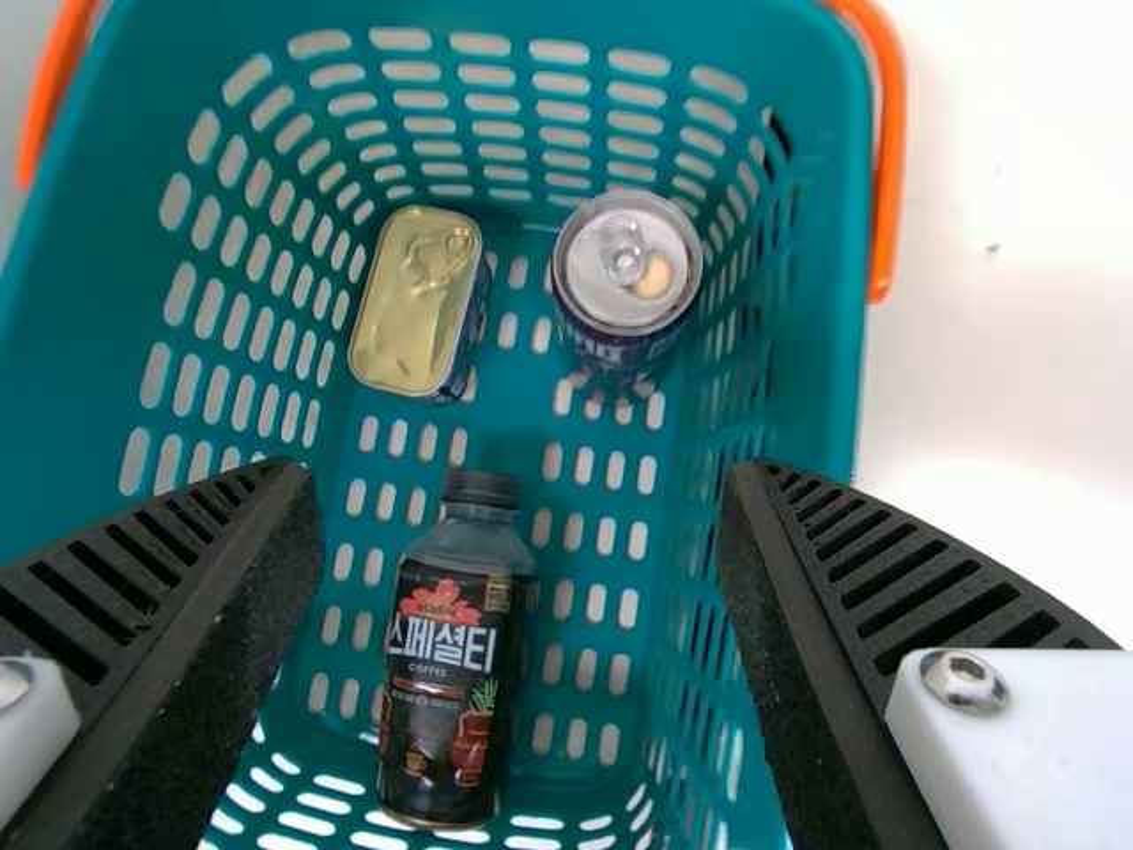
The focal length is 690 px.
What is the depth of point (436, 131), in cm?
35.1
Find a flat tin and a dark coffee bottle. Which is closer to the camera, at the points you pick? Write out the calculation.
Flat tin: at (415, 307), depth ~ 36.5 cm
Dark coffee bottle: at (448, 680), depth ~ 31.4 cm
Depths: 31.4 < 36.5
Closer to the camera: dark coffee bottle
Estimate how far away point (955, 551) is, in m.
0.089
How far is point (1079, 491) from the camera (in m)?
0.246
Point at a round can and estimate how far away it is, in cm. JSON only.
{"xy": [625, 273], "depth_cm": 25.4}
